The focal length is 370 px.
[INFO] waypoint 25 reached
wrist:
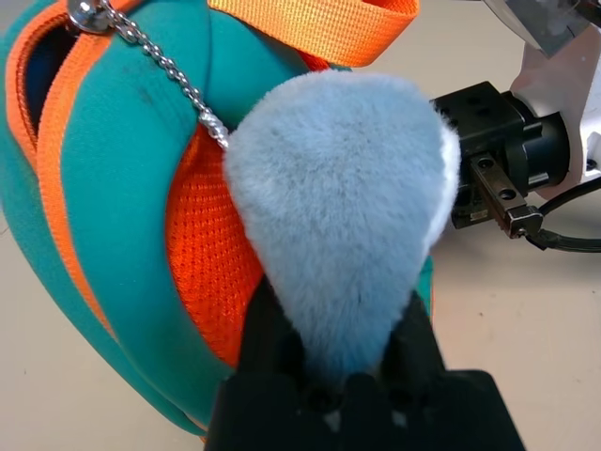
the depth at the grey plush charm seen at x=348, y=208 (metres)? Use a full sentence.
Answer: The camera sees the grey plush charm seen at x=348, y=208 at a depth of 0.075 m.
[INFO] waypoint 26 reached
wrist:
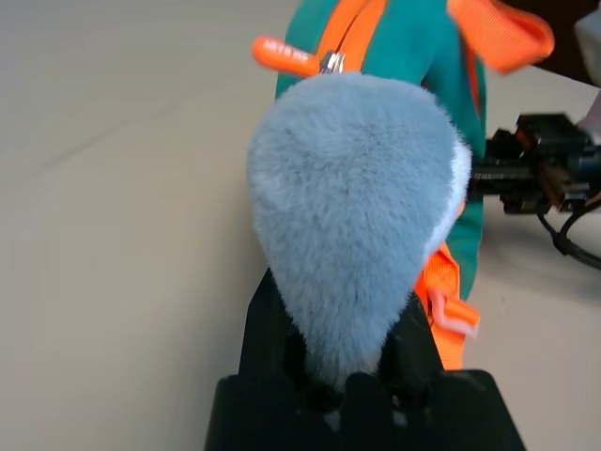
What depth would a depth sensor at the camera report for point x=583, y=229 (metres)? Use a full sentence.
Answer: Looking through the camera, point x=583, y=229 is about 0.403 m away.
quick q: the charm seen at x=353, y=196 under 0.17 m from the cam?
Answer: yes
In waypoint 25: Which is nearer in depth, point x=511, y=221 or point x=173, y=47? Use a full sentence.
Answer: Between point x=511, y=221 and point x=173, y=47, the one that comes first in depth is point x=173, y=47.
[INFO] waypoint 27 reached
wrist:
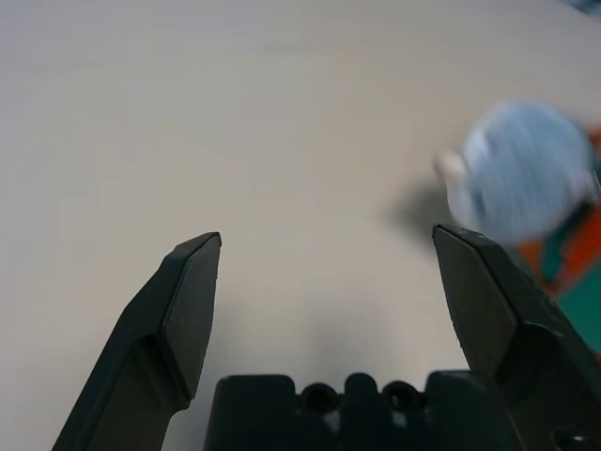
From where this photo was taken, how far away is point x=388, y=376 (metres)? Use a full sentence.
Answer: In this image, the depth of point x=388, y=376 is roughly 0.193 m.
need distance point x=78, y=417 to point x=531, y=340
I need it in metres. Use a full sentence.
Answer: Point x=78, y=417 and point x=531, y=340 sit about 0.085 m from each other.
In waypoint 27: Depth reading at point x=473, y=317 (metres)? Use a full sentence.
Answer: In camera coordinates, point x=473, y=317 has a depth of 0.094 m.
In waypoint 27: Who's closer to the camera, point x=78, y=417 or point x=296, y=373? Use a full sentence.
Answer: Between point x=78, y=417 and point x=296, y=373, the one that comes first in depth is point x=78, y=417.
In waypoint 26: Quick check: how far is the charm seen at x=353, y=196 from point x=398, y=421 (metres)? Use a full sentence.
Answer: The charm seen at x=353, y=196 and point x=398, y=421 sit about 0.039 m from each other.
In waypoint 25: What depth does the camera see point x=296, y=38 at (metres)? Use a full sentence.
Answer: The camera sees point x=296, y=38 at a depth of 0.122 m.
